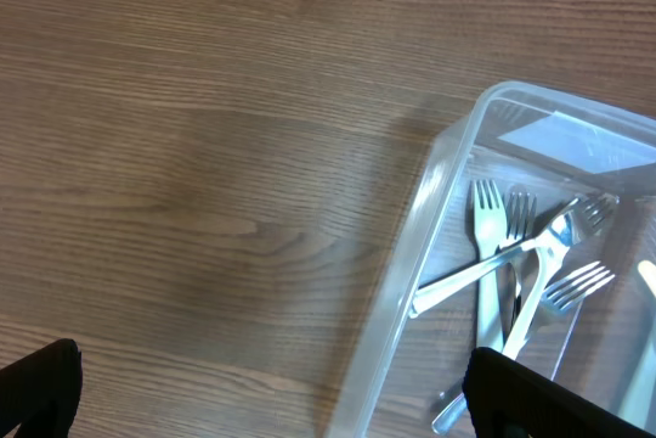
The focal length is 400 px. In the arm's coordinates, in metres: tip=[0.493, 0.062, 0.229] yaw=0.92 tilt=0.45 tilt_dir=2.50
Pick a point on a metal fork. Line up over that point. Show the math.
Metal fork: at (564, 293)
Spot straight below the gripper: (276, 260)
Error right in the picture ≈ 0.239 m
Error up in the picture ≈ -0.025 m
Picture right, in the arm's axes = (cos(yaw), sin(yaw)) = (cos(0.92), sin(0.92)) = (0.606, 0.796)
Picture up, in the arm's axes = (-sin(yaw), cos(yaw)) = (-0.796, 0.606)
Move = error right · picture right + error up · picture up = 0.239 · (0.606, 0.796) + (-0.025) · (-0.796, 0.606) = (0.165, 0.175) m
New position = tip + move = (0.493, 0.062) + (0.165, 0.175) = (0.658, 0.237) m
Length of the move = √(0.165² + 0.175²) = 0.241 m
Lined up to begin with (within 0.02 m)? 0.241 ≥ 0.02, so no
